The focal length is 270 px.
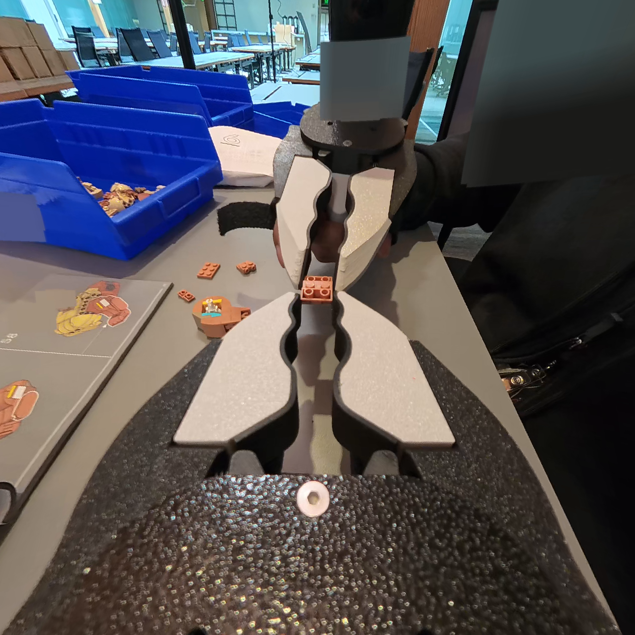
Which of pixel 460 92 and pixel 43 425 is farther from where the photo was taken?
pixel 460 92

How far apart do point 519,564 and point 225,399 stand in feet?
0.22

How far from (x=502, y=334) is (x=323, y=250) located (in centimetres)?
19.6

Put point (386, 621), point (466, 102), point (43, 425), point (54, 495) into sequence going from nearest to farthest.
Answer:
point (386, 621) → point (54, 495) → point (43, 425) → point (466, 102)

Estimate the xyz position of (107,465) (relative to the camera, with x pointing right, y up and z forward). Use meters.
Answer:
(-0.045, -0.032, 0.058)

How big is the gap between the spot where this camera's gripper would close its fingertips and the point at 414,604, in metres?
0.12

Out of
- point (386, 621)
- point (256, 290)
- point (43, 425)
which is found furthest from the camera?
point (256, 290)

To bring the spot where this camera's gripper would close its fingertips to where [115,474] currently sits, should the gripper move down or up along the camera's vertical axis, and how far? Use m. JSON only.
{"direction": "down", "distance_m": 0.044}

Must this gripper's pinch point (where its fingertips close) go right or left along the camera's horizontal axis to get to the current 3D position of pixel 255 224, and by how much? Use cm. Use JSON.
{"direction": "left", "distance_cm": 4.7}

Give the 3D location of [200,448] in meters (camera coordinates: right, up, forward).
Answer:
(-0.027, -0.030, 0.061)

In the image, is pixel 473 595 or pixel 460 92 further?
pixel 460 92

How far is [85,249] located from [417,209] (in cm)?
38.1

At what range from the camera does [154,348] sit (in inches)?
8.62

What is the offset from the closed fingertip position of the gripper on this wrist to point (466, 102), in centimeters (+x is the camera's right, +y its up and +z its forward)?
(38.5, 54.2, 54.3)

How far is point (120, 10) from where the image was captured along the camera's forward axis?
14.782ft

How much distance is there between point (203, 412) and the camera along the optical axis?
0.07m

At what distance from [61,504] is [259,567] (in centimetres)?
17.8

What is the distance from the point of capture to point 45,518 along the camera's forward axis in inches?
5.52

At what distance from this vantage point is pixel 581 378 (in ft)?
0.61

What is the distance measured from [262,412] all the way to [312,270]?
245mm

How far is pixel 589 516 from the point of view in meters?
0.17

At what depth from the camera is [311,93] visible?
1871mm

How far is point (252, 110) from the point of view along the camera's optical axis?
2.108 ft

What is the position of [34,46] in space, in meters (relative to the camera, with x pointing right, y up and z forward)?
(-1.834, 1.759, 1.729)

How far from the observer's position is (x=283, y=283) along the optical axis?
0.28 metres

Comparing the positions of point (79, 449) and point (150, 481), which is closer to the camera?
point (150, 481)

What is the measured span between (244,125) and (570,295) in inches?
28.23
